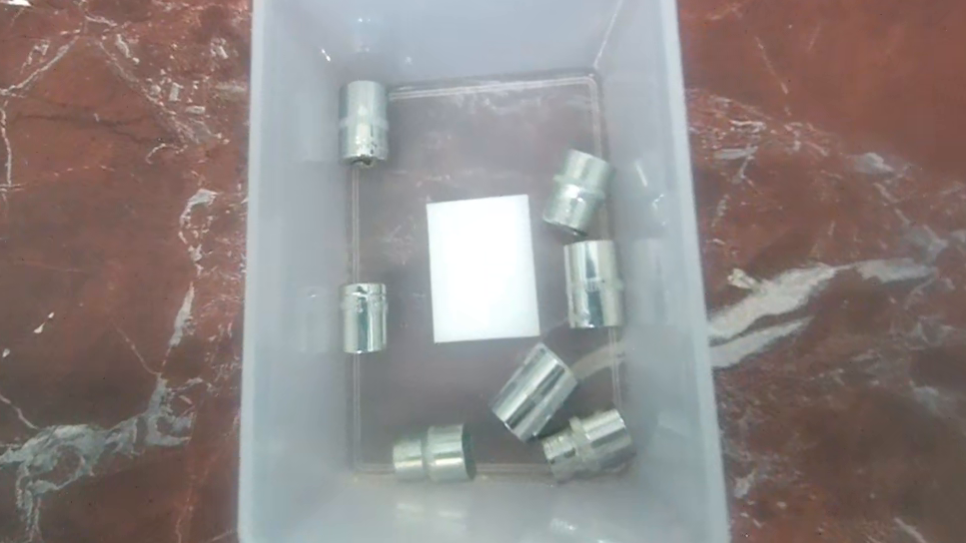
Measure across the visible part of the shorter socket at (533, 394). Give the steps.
Actual size: about 2.6 cm
Edge pixels: (508, 429), (560, 359)
Size in pixels = sqrt((560 - 508)^2 + (429 - 359)^2) = 87 px
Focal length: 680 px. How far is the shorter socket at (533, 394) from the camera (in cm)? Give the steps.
Distance from the camera = focal length * actual size / size in pixels = 680 * 2.6 / 87 = 20.3 cm
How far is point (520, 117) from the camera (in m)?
0.24
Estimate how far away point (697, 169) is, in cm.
22.8
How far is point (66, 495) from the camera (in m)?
0.24
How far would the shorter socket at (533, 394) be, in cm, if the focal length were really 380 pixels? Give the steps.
Distance from the camera = focal length * actual size / size in pixels = 380 * 2.6 / 87 = 11.4 cm
